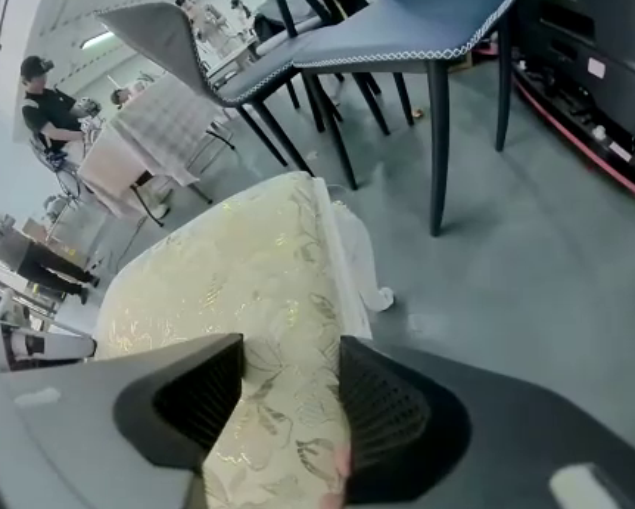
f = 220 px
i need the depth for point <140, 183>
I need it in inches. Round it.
38 inches.
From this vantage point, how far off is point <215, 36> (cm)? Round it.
188 centimeters.
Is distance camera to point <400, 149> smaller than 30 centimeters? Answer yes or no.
No.
